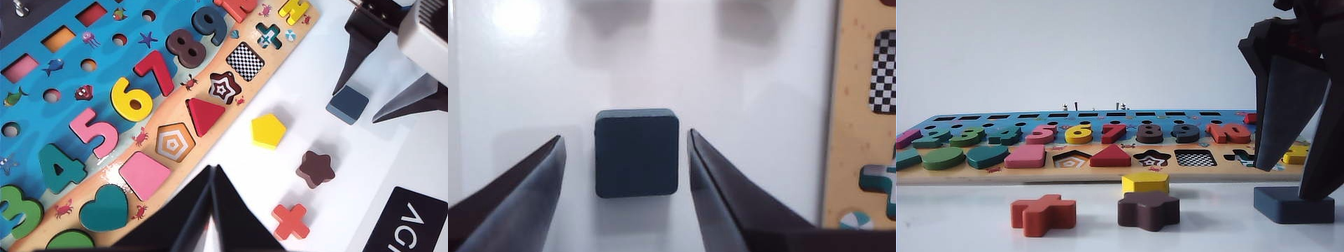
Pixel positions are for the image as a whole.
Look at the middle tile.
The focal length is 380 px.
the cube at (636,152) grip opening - 0.03 m
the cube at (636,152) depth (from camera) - 0.15 m
